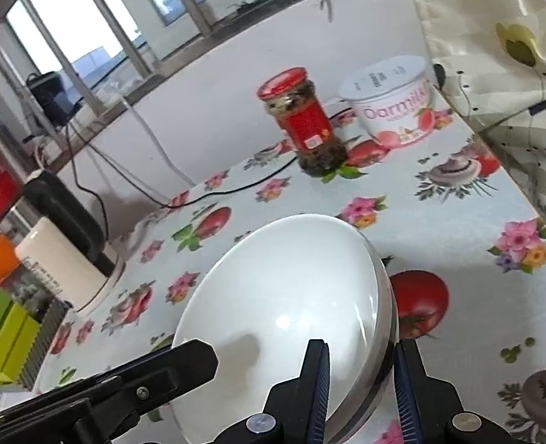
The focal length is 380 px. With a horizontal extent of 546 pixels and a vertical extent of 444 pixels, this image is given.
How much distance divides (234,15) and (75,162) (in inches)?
18.07

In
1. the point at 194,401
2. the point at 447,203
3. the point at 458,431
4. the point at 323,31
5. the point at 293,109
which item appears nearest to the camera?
the point at 458,431

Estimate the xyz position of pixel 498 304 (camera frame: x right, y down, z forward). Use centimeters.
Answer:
(15.6, 5.7, 22.1)

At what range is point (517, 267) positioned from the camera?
9.08 inches

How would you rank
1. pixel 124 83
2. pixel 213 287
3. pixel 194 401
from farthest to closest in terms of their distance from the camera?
1. pixel 124 83
2. pixel 213 287
3. pixel 194 401

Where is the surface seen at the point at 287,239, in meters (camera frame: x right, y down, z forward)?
(0.007, 0.008, 0.179)

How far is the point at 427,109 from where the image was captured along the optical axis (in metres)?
0.41

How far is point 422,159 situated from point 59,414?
40.8 centimetres

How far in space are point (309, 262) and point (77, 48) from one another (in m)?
0.74

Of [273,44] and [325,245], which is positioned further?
[273,44]

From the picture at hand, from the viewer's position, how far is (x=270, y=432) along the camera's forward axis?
72mm

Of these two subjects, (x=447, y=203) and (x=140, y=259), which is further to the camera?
(x=140, y=259)

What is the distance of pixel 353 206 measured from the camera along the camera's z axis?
39.8 centimetres

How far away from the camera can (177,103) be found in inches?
26.06

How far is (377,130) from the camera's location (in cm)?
43.3

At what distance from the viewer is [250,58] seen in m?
0.60

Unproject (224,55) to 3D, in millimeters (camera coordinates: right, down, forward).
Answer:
(-95, -285, 601)

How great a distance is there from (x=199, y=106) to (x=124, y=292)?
34.6cm

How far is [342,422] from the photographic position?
0.350 ft

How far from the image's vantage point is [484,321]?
0.720 ft

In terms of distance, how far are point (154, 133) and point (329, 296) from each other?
63.4cm

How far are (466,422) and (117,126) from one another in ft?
2.52

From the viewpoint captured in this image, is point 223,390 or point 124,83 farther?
point 124,83
